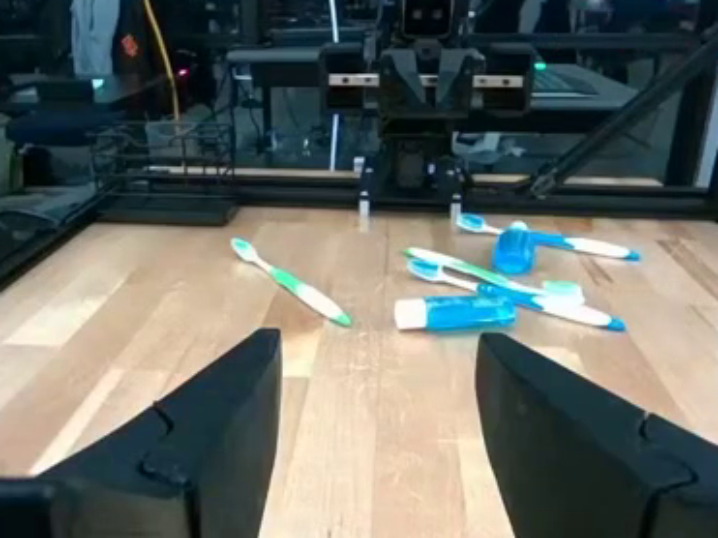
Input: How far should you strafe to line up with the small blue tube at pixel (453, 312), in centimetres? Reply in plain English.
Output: The TCP must translate sideways to align with the small blue tube at pixel (453, 312), by 9.3 cm to the right.
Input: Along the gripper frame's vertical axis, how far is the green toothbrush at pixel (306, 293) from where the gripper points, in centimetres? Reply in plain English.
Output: The up/down move of the end effector in its own frame that lines it up with the green toothbrush at pixel (306, 293) is 16.4 cm down.
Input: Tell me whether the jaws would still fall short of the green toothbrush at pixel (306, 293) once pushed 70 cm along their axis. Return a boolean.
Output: False
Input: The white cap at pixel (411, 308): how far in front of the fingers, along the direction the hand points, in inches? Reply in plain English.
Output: Along the tool axis, the white cap at pixel (411, 308) sits beyond the tool tip by 14.1 in.
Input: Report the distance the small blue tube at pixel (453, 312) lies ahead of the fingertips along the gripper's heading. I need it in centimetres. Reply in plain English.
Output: The axial distance from the jaws to the small blue tube at pixel (453, 312) is 34.6 cm.
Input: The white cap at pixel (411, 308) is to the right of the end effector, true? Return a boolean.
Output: True
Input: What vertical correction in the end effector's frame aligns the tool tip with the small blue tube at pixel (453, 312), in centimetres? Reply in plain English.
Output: The gripper's vertical error to the small blue tube at pixel (453, 312), expressed in its own frame, is 15.9 cm down.
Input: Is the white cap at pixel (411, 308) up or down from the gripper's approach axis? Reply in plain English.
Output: To aim directly at the white cap at pixel (411, 308), the end effector must shift, in its own frame, down.
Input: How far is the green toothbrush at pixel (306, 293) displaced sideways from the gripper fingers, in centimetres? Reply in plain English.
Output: Measured sideways from the fingers, the position of the green toothbrush at pixel (306, 293) is 2.3 cm to the left.
